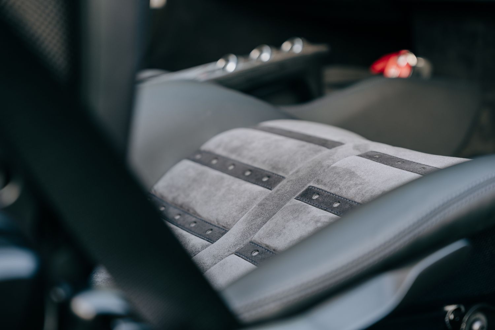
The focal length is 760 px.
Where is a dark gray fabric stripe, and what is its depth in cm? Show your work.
Position in the image: (238, 169)
Edges: (192, 155), (280, 182)
Apparent span = √((280 − 192)² + (182 − 155)²) = 92 px
Actual span ≈ 11.8 cm
Depth = focal length × actual span ÷ apparent span = 760 × 11.8 ÷ 92 = 97.5 cm
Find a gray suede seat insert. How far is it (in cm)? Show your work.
Position in the image: (276, 189)
Edges: (165, 221), (464, 159)
Apparent span = √((464 − 165)² + (221 − 159)²) = 305 px
Actual span ≈ 37.0 cm
Depth = focal length × actual span ÷ apparent span = 760 × 37.0 ÷ 305 = 92.2 cm
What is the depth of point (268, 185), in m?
0.929
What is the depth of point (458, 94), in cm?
121.6
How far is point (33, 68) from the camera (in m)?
0.566
